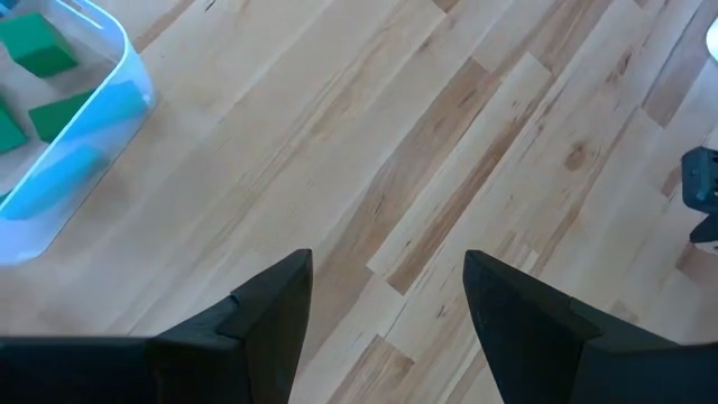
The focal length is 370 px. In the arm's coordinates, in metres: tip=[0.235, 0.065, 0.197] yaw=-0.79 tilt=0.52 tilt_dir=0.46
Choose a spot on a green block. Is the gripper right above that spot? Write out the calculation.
Green block: at (36, 44)
Where the gripper would land: (331, 261)
Offset right in the picture: about -0.223 m
Offset up in the picture: about 0.160 m
Picture right, in the arm's axes = (cos(yaw), sin(yaw)) = (cos(-0.79), sin(-0.79)) = (0.704, -0.710)
Picture up, in the arm's axes = (-sin(yaw), cos(yaw)) = (0.710, 0.704)
Move = offset right * picture right + offset up * picture up = -0.223 * (0.704, -0.710) + 0.160 * (0.710, 0.704) = (-0.043, 0.271) m
New position = tip + move = (0.235, 0.065) + (-0.043, 0.271) = (0.192, 0.336) m
Distance to move = sqrt((-0.043)^2 + 0.271^2) = 0.274 m
Lined up (within 0.02 m)? 0.274 >= 0.02, so no
